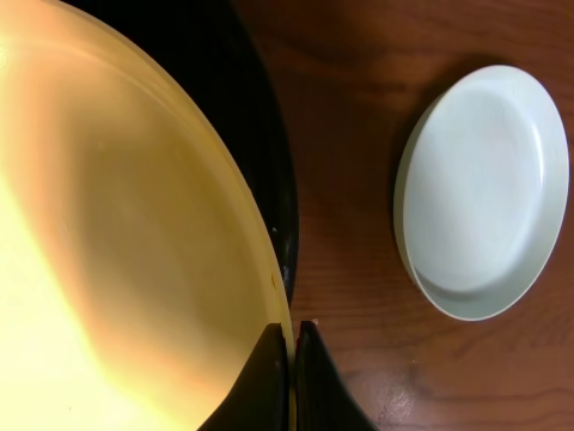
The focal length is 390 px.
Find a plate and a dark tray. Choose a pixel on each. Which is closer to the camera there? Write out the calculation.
Plate: pixel (482, 180), depth ~ 30.0 cm
Dark tray: pixel (189, 34), depth ~ 18.2 cm
Compare the depths: 18.2 < 30.0
Closer to the camera: dark tray
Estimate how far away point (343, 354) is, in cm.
26.3
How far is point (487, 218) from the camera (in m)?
0.308
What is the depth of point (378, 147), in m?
0.252
